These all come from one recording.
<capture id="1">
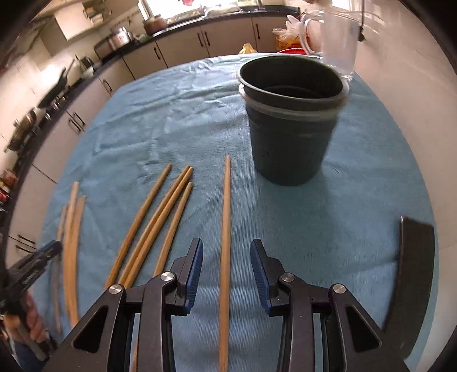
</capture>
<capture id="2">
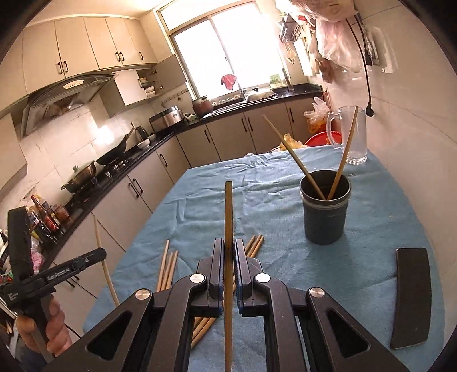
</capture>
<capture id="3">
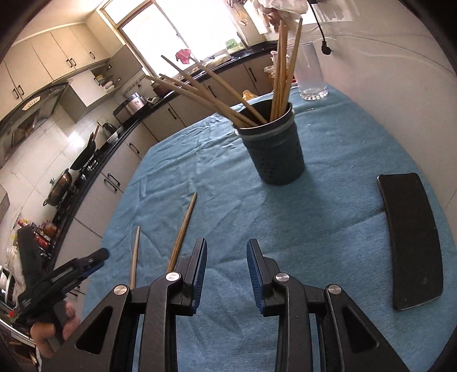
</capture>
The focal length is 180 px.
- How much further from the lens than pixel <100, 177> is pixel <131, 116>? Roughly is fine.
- 42 cm
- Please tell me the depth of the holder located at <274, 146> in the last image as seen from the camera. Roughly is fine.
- 19 cm
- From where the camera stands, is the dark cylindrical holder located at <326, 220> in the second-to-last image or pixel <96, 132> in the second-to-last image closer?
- the dark cylindrical holder located at <326, 220> in the second-to-last image
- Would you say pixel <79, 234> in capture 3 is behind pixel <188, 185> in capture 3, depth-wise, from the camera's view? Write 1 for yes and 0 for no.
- 1
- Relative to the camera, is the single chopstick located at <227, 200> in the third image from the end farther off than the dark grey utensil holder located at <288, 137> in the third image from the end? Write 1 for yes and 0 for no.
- 1
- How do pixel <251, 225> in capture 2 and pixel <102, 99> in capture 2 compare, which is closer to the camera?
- pixel <251, 225> in capture 2
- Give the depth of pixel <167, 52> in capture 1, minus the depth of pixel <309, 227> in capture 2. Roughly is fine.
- 72 cm
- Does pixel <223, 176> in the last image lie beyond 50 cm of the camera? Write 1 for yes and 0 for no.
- 0
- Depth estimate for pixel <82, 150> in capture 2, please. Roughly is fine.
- 116 cm
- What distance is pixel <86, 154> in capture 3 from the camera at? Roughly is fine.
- 105 cm
